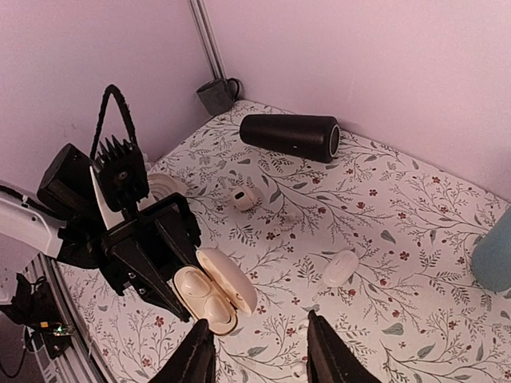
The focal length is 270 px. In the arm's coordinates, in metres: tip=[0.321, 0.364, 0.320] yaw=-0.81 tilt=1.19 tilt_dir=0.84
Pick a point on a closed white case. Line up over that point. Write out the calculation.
Closed white case: pixel (342, 267)
Spot straight below the gripper: (306, 373)
Error right in the image ≈ 0.068 m
Error up in the image ≈ 0.150 m
Image right, in the arm's axes = (cos(yaw), sin(yaw)) = (cos(-0.81), sin(-0.81)) = (0.689, -0.724)
Image up, in the arm's axes = (-sin(yaw), cos(yaw)) = (0.724, 0.689)
Move = error right * image right + error up * image up = 0.068 * (0.689, -0.724) + 0.150 * (0.724, 0.689) = (0.155, 0.054) m
New position = tip + move = (0.321, 0.364) + (0.155, 0.054) = (0.476, 0.418) m
Length of the move = sqrt(0.155^2 + 0.054^2) = 0.164 m
Lined up already (within 0.02 m)? 0.164 >= 0.02, so no
